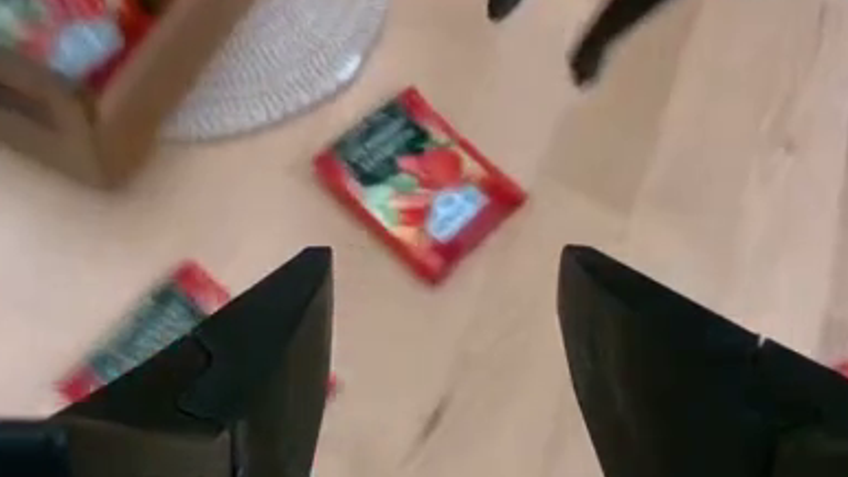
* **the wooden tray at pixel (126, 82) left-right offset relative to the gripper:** left: 9 centimeters
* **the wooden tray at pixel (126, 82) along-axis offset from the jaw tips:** 15 centimeters
